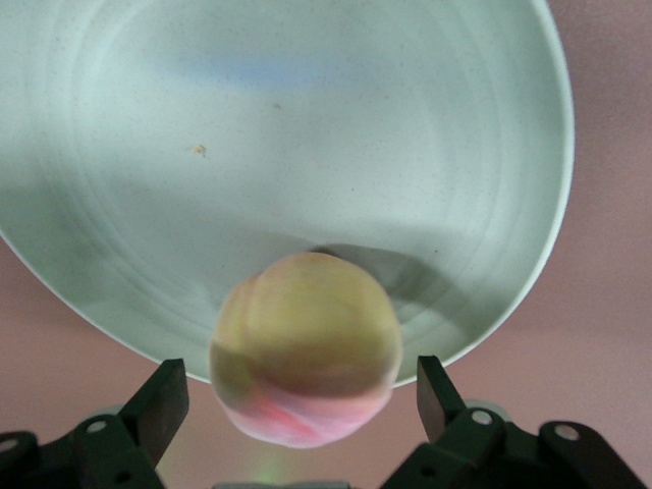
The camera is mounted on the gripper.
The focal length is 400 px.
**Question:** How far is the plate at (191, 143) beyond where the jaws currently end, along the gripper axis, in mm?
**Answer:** 7 mm

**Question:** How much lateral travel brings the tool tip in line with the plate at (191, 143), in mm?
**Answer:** Left: 45 mm

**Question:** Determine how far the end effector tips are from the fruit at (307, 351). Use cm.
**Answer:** 3.7 cm

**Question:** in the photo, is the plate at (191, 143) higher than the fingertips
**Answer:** Yes

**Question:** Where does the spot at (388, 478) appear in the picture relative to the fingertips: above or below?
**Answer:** Below

